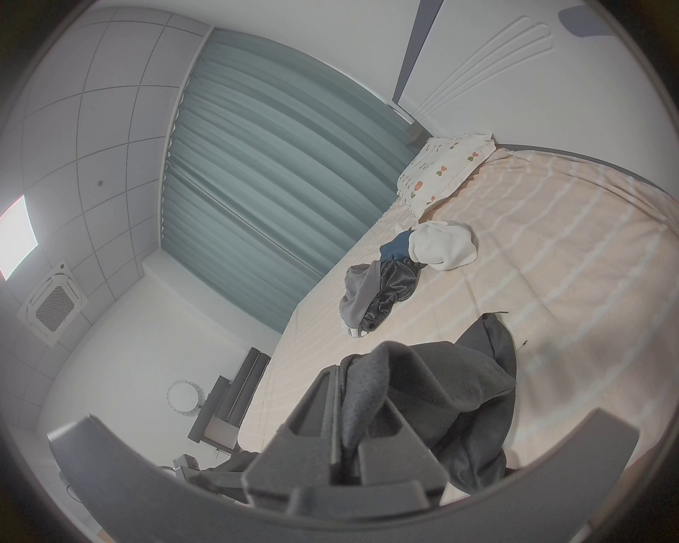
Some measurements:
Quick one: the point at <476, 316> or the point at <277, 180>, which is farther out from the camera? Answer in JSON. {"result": "point at <277, 180>"}
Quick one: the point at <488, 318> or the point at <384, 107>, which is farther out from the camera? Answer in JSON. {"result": "point at <384, 107>"}
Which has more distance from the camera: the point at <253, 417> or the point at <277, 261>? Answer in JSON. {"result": "point at <277, 261>"}
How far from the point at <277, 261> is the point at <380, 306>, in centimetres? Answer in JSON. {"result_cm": 183.3}
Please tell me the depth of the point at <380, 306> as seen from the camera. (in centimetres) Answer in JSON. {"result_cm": 55.3}
